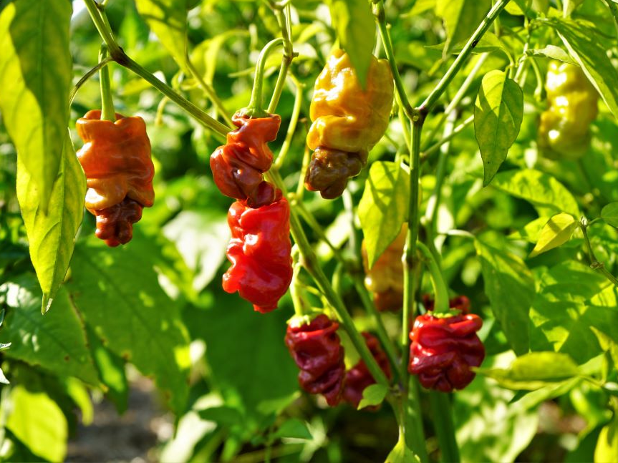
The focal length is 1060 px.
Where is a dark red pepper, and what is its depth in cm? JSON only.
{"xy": [259, 252], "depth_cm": 52.9}
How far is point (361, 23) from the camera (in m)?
0.430
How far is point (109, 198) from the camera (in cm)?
52.9
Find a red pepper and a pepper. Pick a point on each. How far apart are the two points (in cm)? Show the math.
Red pepper: pixel (115, 173), depth ≈ 53.1 cm
Pepper: pixel (345, 121), depth ≈ 51.6 cm
Difference in the image plane ≈ 11.8 cm
Depth difference = 53.1 − 51.6 = 1.5 cm
Distance = √(difference in the image plane² + depth difference²) = √(11.8² + 1.5²) = 11.9 cm
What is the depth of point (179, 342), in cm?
68.8
